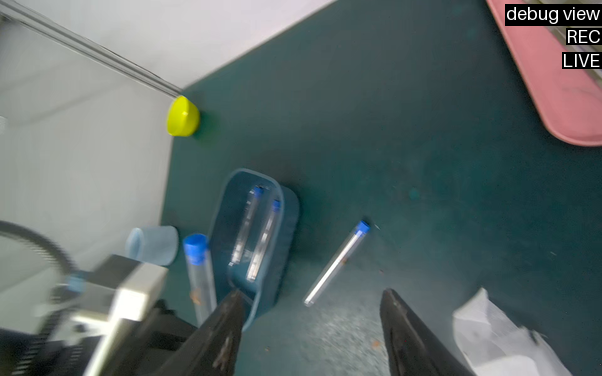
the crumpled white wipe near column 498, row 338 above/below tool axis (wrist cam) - Down: 0.14 m.
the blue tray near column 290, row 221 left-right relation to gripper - Left.
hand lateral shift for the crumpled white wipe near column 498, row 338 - Right: 0.20 m.
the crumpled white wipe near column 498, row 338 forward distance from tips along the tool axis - 0.07 m.
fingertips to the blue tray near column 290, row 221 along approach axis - 0.23 m.
